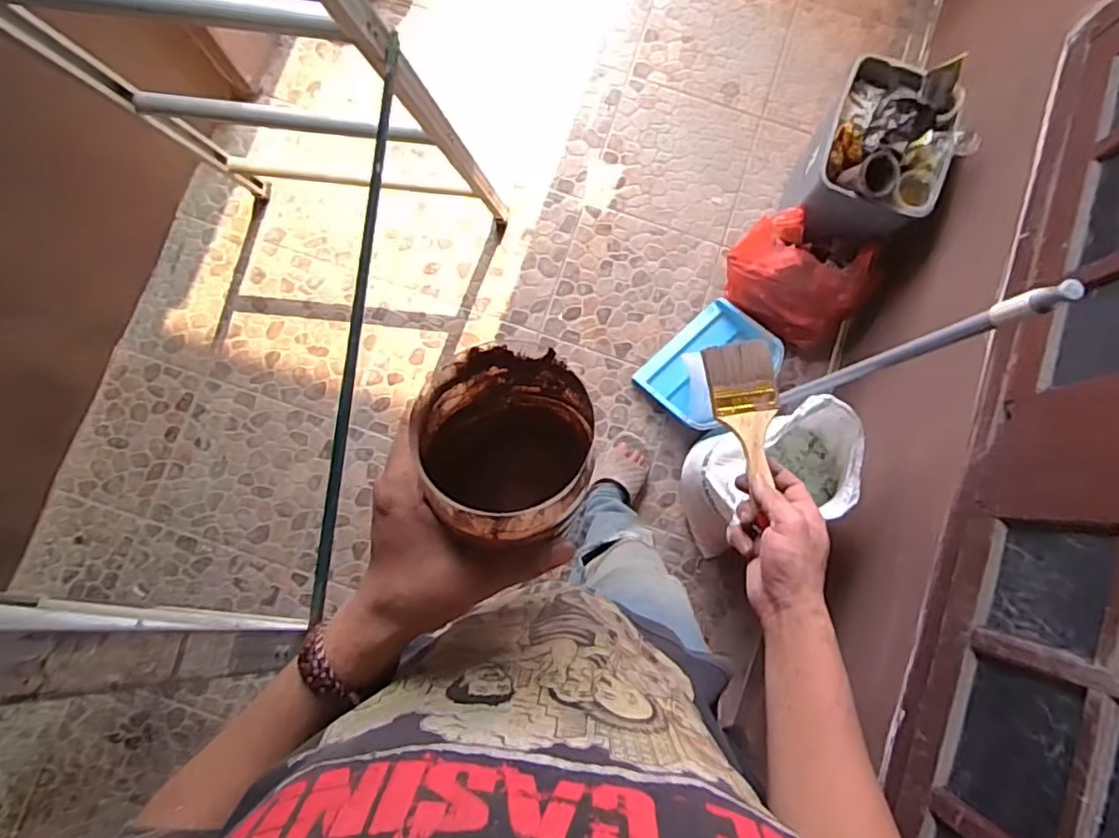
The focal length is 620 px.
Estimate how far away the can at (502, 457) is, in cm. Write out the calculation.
Edge pixels: (501, 345), (501, 544)
Real size ≈ 10.6 cm
Size in pixels = 544 − 345 = 199 px
Depth = focal length × real size ÷ size in pixels = 620 × 10.6 ÷ 199 = 33.0 cm
